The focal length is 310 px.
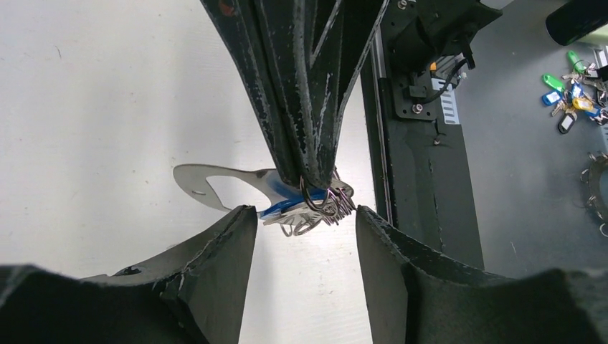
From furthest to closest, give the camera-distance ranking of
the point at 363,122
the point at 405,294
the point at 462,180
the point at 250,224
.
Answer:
the point at 462,180, the point at 363,122, the point at 250,224, the point at 405,294

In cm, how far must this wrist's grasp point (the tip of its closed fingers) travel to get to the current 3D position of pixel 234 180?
21.0

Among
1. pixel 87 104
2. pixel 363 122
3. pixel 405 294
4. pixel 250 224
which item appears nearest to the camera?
pixel 405 294

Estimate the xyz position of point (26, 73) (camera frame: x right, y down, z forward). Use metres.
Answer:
(-0.279, -0.100, 0.305)

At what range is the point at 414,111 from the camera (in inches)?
17.04

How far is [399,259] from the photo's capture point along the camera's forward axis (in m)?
0.082

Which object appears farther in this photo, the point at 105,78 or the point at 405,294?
the point at 105,78

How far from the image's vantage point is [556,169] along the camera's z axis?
1.676 feet

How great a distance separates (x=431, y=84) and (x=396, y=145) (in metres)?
0.116

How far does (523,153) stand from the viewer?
0.494 metres

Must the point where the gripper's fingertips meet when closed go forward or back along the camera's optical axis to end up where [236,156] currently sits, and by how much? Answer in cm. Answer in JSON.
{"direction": "forward", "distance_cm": 20.1}

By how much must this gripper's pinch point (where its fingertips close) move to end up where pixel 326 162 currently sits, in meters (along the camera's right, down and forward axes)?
(0.008, -0.023, -0.043)

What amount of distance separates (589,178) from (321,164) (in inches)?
25.16

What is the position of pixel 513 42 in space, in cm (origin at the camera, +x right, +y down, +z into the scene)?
(36.6, -23.6, 55.0)

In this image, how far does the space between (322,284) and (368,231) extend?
0.253 m

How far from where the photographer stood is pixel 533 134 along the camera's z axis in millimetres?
512

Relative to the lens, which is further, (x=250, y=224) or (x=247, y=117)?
(x=247, y=117)

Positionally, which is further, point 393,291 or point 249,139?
point 249,139

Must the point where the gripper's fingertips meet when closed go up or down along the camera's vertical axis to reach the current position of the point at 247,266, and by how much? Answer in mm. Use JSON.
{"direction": "down", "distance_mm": 20}

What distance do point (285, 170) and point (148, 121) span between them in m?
0.284

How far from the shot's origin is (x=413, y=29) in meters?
0.400

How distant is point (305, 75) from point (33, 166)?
32.8 centimetres

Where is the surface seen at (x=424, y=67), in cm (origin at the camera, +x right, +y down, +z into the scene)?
(16.3, -15.1, 43.3)

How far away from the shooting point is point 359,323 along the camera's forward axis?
13.82 inches

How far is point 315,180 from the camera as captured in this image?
10.6 centimetres

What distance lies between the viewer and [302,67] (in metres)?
0.086

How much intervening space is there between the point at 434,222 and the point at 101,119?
0.411m
